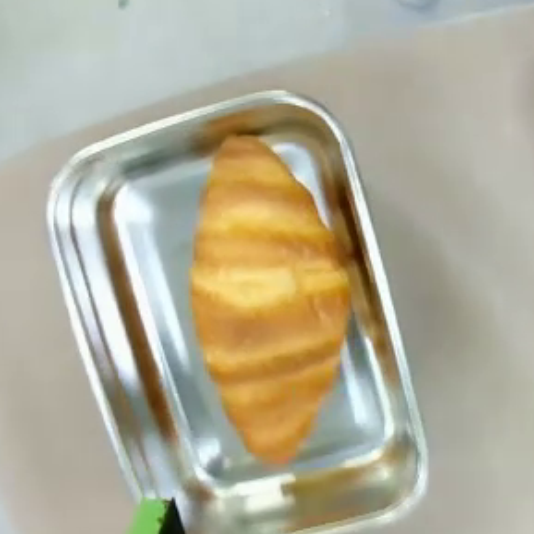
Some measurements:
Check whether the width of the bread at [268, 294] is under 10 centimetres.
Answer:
yes
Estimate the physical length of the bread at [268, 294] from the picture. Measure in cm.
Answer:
12.9 centimetres
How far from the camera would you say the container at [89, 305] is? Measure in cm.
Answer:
27.6 centimetres
